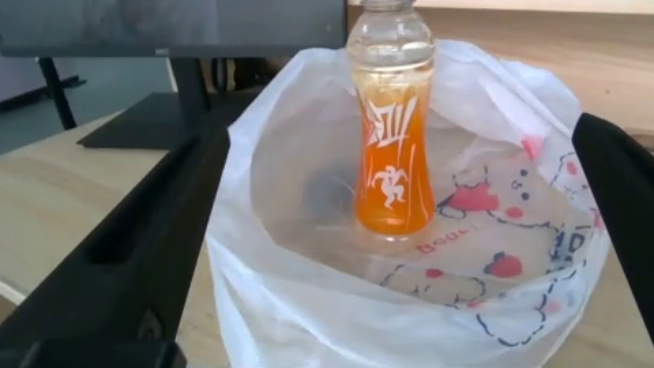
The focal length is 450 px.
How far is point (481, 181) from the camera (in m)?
0.429
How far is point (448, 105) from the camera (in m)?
0.414
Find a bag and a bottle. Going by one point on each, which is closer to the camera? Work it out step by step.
Bag: at (308, 311), depth ≈ 25.5 cm
Bottle: at (390, 45), depth ≈ 29.8 cm
Compare the depths: 25.5 < 29.8
Answer: bag
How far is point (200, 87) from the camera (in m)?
0.639
